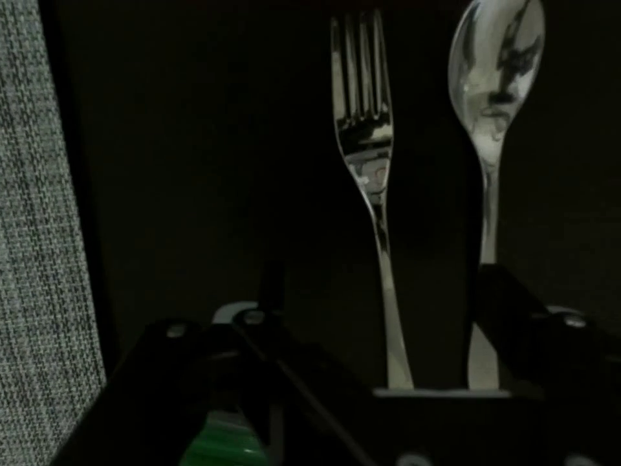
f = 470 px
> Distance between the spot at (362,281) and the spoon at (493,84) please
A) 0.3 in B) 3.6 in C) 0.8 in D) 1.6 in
B) 3.6 in
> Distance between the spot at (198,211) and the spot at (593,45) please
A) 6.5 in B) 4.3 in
A) 6.5 in
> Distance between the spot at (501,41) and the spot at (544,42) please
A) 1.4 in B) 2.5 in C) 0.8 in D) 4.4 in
C) 0.8 in
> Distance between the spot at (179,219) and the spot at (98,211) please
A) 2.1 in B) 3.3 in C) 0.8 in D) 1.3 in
D) 1.3 in
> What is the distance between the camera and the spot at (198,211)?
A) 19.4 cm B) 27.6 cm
A) 19.4 cm
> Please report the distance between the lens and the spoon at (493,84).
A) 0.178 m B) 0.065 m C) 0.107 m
A) 0.178 m
